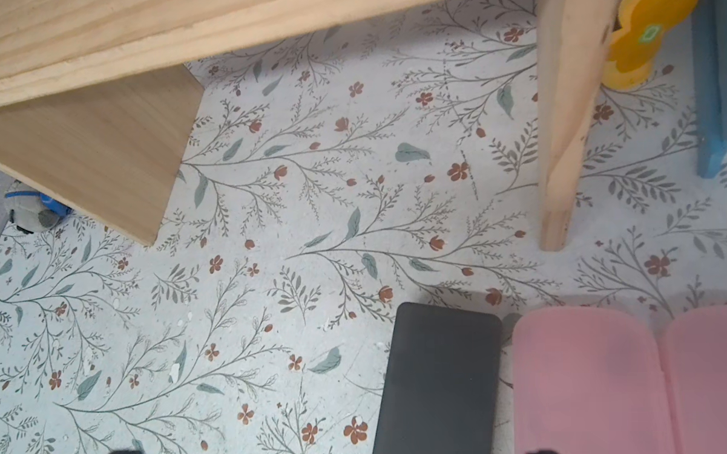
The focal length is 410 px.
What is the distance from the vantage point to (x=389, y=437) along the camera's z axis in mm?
250

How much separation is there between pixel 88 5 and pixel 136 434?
312 mm

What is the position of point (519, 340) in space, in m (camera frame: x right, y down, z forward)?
(0.099, 0.069, 0.267)

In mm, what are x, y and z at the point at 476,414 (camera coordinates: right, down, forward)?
(66, 104, 243)

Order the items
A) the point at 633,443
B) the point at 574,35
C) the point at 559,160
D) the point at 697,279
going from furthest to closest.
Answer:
1. the point at 697,279
2. the point at 633,443
3. the point at 559,160
4. the point at 574,35

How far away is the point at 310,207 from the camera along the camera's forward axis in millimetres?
373

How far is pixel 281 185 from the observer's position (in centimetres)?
39.6

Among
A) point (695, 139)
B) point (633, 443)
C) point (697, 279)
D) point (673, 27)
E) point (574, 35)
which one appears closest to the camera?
point (574, 35)

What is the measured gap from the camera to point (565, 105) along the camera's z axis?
16.7cm

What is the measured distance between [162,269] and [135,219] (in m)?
0.056

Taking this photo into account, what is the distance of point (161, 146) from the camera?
436 mm

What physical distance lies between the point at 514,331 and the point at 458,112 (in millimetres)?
181

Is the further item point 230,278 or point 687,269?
point 230,278

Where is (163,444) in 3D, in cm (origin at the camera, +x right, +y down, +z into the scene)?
(-17.0, 17.1, 32.3)

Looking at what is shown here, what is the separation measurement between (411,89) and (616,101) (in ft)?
0.530

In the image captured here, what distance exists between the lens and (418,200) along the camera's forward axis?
13.34 inches

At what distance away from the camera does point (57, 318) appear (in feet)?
1.396

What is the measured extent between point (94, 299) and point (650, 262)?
49.8 centimetres

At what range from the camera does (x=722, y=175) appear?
276 mm

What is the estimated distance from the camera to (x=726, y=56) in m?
0.257

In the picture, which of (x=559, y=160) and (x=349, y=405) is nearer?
(x=559, y=160)

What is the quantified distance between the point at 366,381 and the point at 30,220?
0.451m

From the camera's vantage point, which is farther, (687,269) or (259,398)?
(259,398)
